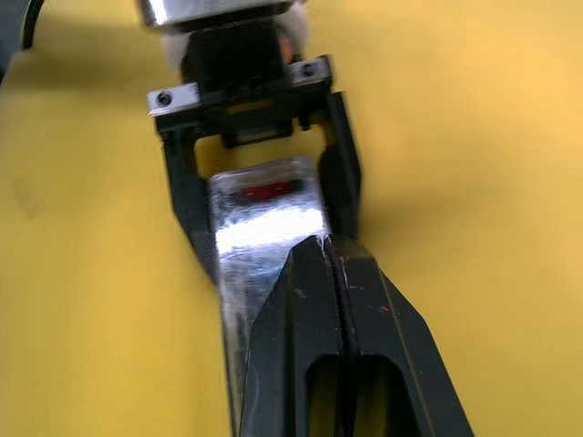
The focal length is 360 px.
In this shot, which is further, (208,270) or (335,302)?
(208,270)

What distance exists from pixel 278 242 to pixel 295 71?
0.230 feet

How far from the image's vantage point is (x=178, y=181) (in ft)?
0.49

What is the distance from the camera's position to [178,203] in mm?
149

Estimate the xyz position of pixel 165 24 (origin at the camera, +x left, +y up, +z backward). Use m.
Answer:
(0.035, 0.052, -0.093)

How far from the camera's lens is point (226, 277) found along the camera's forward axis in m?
0.12

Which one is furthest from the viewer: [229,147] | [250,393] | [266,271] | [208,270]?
[229,147]

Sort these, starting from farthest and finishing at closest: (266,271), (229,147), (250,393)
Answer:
(229,147)
(266,271)
(250,393)

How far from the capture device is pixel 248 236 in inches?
4.74

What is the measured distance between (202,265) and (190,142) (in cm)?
5.5

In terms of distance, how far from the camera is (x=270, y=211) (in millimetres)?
123

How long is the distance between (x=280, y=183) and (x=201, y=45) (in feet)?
0.19

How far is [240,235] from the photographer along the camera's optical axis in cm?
12.1

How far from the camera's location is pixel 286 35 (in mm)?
139

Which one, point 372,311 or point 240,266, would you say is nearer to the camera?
point 372,311

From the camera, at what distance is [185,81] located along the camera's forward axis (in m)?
0.16

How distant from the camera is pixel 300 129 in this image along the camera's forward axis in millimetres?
189

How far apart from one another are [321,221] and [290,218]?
0.01m

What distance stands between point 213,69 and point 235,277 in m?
0.08

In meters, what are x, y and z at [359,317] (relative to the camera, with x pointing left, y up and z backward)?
(-0.011, -0.018, -0.062)

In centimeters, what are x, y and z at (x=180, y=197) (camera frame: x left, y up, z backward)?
(4.8, 0.9, -14.9)

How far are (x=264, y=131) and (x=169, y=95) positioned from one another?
0.159 ft

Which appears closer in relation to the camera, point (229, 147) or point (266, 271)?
point (266, 271)
